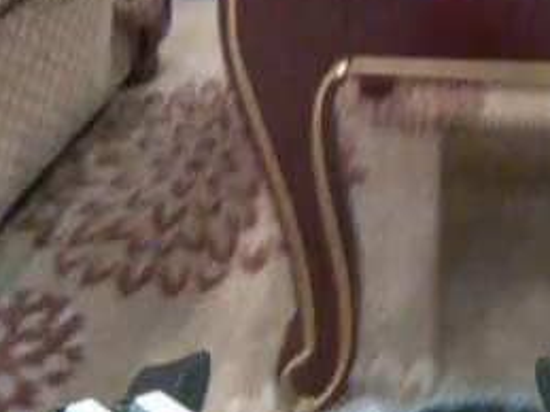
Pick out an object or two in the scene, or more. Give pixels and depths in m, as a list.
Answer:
- curved gold-trimmed table leg (291,158): 0.678 m

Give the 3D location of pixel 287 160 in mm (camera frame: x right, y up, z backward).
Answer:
(14, 35, -680)

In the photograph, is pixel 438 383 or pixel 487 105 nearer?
pixel 438 383

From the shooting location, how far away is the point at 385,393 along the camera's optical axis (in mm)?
803

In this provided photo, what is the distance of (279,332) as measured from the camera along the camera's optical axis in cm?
89.8

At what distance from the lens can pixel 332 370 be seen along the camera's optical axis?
0.765 meters

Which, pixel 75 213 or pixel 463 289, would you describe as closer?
pixel 463 289

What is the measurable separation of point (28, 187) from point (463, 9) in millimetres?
772

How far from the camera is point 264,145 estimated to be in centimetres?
67.6

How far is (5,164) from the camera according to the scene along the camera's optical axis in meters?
1.032

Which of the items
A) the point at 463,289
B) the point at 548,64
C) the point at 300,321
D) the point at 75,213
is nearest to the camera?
the point at 548,64

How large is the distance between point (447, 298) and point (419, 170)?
10.67 inches

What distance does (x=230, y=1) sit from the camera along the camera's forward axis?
625 mm

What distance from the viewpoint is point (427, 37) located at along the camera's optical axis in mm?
601

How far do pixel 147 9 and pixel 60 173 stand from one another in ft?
0.957

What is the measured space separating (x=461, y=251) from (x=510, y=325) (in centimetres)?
13.7

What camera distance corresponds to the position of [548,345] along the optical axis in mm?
832

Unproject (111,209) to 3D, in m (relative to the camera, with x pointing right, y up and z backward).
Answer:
(-0.257, -0.002, -1.133)
